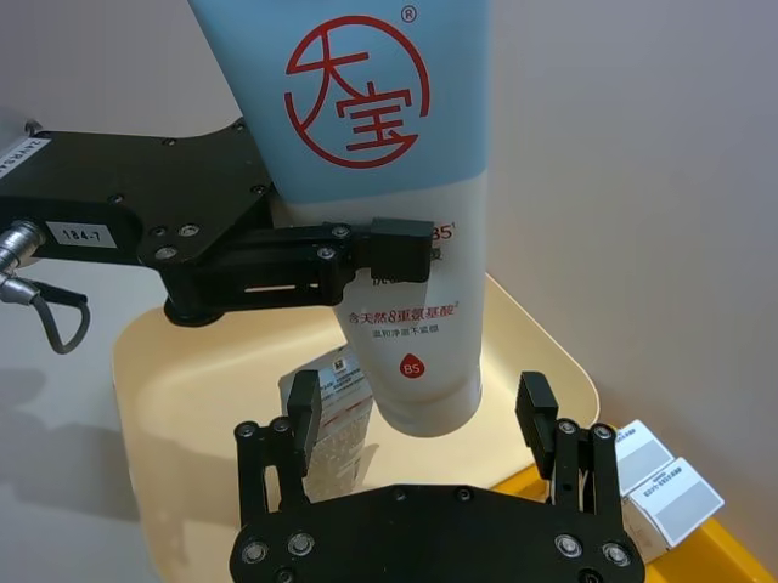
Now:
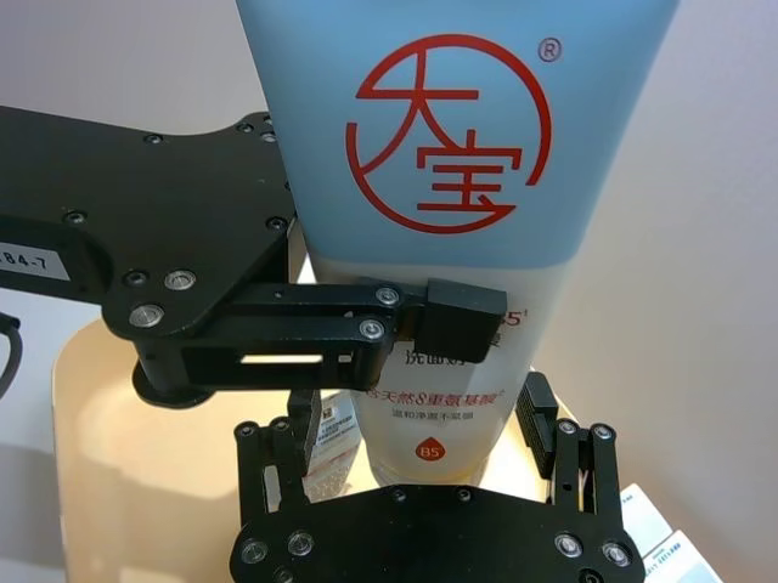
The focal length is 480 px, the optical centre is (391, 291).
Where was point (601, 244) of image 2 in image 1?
[587, 202]
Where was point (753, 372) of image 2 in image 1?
[730, 301]
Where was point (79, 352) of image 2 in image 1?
[132, 343]
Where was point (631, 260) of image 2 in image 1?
[614, 212]
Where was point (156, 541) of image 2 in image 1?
[210, 498]
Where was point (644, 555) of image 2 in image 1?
[645, 479]
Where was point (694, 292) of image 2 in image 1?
[672, 234]
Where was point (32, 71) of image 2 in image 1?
[69, 107]
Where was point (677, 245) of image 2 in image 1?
[653, 193]
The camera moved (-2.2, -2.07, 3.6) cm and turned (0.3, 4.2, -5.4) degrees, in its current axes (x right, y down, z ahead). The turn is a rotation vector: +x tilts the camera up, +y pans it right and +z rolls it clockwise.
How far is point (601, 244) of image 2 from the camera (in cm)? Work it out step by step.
Match in image 1: (587, 202)
Lens distortion: small
Corrected for the turn = (587, 202) rotated by (-0.3, -4.2, 5.4) degrees = (554, 224)
Disparity in x = 554 - 601 = -47 px
Pixels from centre = 554 - 391 = 163 px
Depth = (focal length × move right - pixels from centre × move ahead) / disparity = (480 × (-2.2) - 163 × 3.6) / (-47) = (-1056 - 586.8) / (-47) = -1642.8 / (-47) = 35.0 cm
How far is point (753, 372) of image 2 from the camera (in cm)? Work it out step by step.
Match in image 1: (730, 301)
Lens distortion: small
Corrected for the turn = (730, 301) rotated by (-0.3, -4.2, 5.4) degrees = (678, 332)
Disparity in x = 678 - 753 = -75 px
Pixels from centre = 678 - 391 = 287 px
Depth = (focal length × move right - pixels from centre × move ahead) / disparity = (480 × (-2.2) - 287 × 3.6) / (-75) = (-1056 - 1033.2) / (-75) = -2089.2 / (-75) = 27.9 cm
